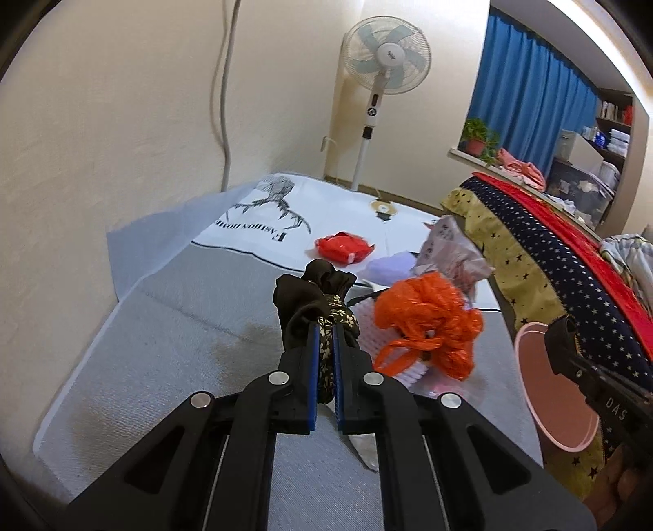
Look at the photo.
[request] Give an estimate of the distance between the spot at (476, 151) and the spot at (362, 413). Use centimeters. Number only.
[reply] 196
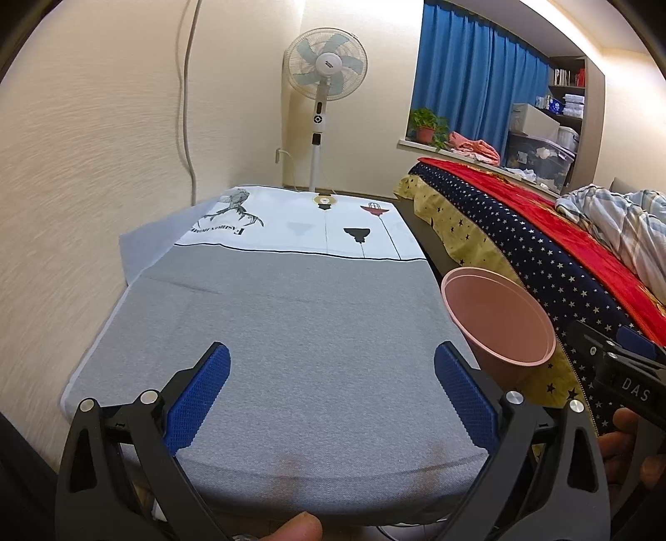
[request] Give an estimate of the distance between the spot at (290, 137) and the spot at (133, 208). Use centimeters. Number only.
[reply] 142
